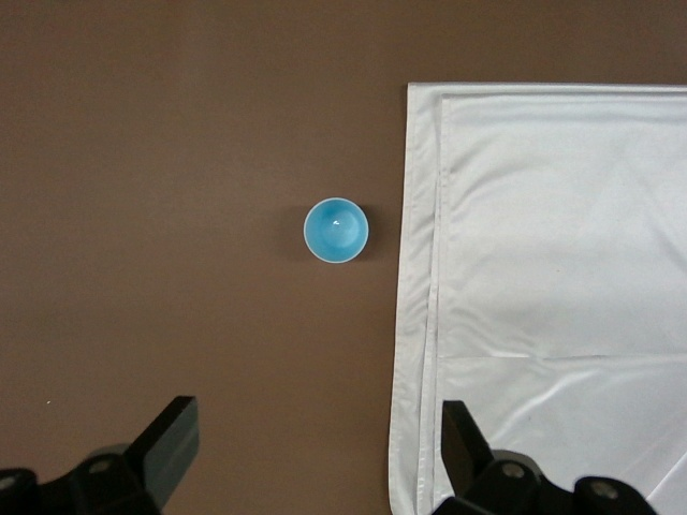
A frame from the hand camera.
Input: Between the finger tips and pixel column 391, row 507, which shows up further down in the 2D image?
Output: pixel column 391, row 507
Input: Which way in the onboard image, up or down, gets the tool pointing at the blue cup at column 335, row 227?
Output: up
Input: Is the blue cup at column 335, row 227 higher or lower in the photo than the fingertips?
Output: higher
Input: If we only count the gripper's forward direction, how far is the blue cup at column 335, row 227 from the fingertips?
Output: about 0.412 m
